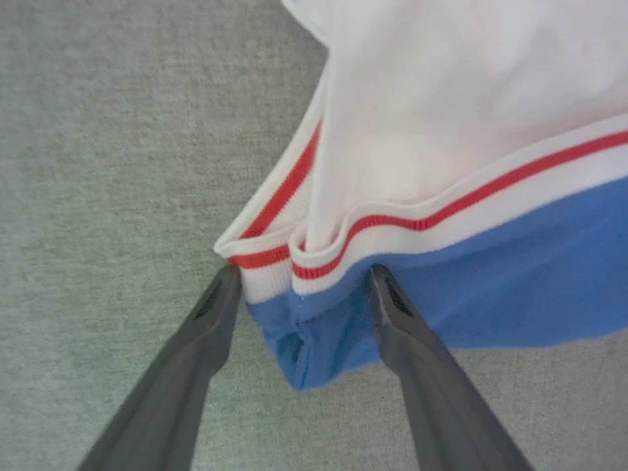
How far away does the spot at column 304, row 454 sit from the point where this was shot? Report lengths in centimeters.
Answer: 11.3 centimeters
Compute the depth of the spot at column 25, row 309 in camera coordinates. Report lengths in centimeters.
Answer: 9.1 centimeters
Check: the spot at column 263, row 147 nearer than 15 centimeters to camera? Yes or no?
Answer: Yes
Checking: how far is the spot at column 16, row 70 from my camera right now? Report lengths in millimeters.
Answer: 82 millimeters
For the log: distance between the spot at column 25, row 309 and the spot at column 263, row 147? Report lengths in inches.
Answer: 3.3 inches
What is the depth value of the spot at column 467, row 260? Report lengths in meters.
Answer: 0.102 meters
